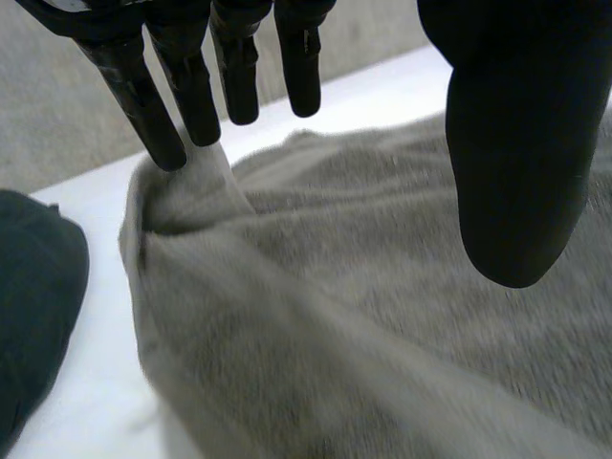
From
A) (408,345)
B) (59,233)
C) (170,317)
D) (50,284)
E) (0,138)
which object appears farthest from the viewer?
(0,138)

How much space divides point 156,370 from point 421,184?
19.9 cm

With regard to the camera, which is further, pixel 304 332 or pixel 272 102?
pixel 272 102

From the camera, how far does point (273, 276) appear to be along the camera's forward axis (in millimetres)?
228

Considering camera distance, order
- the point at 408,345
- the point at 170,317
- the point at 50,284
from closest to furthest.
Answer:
1. the point at 408,345
2. the point at 170,317
3. the point at 50,284

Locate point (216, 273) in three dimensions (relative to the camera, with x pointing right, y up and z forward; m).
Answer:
(-0.056, -0.025, 0.232)

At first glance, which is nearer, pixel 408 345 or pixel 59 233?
pixel 408 345

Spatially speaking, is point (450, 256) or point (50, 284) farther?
point (50, 284)

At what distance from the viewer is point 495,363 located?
0.157 m

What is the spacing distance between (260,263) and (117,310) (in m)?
0.122

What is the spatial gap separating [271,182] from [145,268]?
0.371 feet

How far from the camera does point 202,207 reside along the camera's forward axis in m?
0.263

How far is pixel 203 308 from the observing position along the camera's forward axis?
0.714 feet

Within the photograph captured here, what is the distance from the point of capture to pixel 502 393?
147mm

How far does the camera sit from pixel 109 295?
0.292 metres

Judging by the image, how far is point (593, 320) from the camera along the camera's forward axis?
0.158 metres

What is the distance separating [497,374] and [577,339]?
1.42 inches

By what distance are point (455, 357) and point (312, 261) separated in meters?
0.100

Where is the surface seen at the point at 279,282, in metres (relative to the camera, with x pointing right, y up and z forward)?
(-0.016, -0.030, 0.225)

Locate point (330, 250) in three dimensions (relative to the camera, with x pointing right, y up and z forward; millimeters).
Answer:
(15, -11, 236)

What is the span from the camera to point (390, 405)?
15.4 centimetres

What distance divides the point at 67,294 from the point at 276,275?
0.559 feet

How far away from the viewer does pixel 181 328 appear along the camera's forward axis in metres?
0.212
